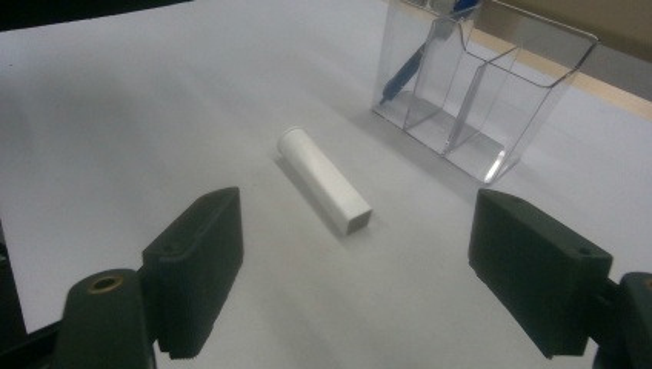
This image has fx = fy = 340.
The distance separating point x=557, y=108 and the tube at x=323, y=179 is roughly 27.4 cm.
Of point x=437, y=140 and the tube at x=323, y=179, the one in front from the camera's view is the tube at x=323, y=179.
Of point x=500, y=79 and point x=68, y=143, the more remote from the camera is point x=68, y=143.
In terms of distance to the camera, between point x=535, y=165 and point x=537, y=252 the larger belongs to point x=535, y=165.
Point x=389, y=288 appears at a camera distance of 19.4 cm.
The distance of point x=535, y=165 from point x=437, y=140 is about 8.7 cm.
